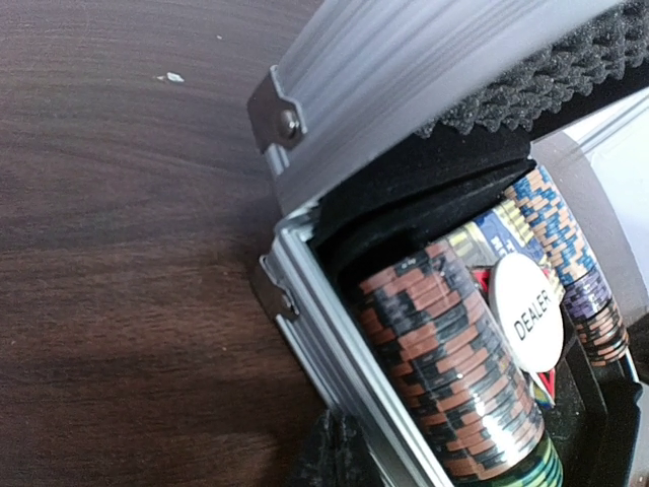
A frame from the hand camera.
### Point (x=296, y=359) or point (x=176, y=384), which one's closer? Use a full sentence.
Of point (x=176, y=384) and point (x=296, y=359), the one in front from the camera's view is point (x=176, y=384).

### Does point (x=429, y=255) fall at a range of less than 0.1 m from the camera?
Yes

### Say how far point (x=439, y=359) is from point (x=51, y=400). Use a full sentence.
The straight-line distance between point (x=439, y=359) and point (x=51, y=400) is 0.103 m.

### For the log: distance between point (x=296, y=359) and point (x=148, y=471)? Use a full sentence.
The estimated distance from point (x=148, y=471) to point (x=296, y=359) is 0.056 m.

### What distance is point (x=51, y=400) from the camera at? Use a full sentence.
The image puts point (x=51, y=400) at a depth of 0.063 m.

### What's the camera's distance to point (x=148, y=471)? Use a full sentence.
In this image, the depth of point (x=148, y=471) is roughly 0.068 m.

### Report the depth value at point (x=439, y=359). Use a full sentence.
The camera's distance to point (x=439, y=359) comes out to 0.080 m.

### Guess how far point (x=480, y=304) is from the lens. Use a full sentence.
The depth of point (x=480, y=304) is 0.089 m.

